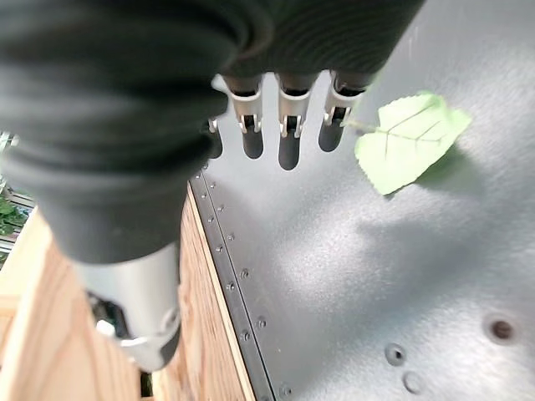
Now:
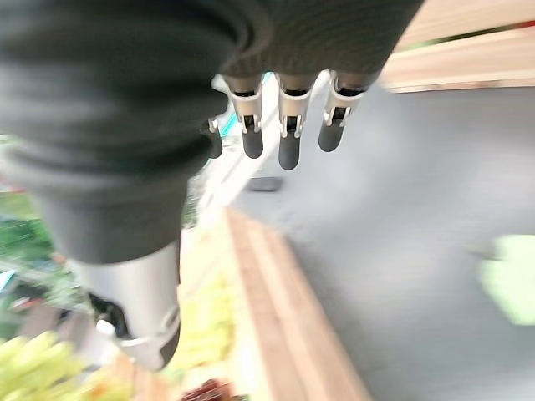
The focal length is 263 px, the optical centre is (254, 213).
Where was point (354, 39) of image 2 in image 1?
on the gripper
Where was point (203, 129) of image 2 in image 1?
on the gripper
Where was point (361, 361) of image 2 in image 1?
[225, 272]
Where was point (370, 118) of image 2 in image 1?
hidden
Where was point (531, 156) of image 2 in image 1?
hidden
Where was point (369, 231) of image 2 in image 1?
hidden
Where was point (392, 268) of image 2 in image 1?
[264, 171]
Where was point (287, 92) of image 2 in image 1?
on the gripper
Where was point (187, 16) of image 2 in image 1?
on the gripper
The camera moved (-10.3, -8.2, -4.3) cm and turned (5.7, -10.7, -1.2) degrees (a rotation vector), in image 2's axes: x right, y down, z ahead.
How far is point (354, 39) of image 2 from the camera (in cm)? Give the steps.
Same point in image 1: it moves with the camera, so can't triangulate
Depth by eye ≈ 6.9 cm
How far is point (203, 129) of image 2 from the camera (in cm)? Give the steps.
Same point in image 1: it moves with the camera, so can't triangulate
Depth by eye ≈ 16.5 cm
